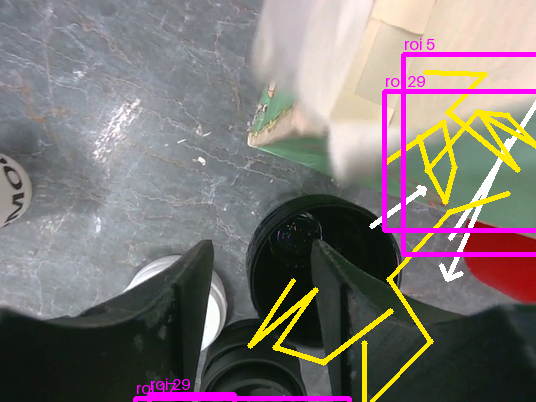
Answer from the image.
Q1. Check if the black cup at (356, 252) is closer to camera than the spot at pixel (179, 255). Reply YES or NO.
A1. YES.

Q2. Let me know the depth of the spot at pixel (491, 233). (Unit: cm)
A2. 29.0 cm.

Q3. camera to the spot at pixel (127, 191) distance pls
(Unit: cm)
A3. 28.0 cm.

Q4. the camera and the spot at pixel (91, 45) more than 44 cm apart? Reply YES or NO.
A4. NO.

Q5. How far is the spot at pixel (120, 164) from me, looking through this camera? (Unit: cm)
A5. 27.5 cm.

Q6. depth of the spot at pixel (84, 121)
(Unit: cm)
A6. 26.7 cm.

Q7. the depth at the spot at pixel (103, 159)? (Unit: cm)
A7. 27.3 cm.

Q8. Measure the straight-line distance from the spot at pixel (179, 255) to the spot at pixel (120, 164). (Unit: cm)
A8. 9.3 cm.

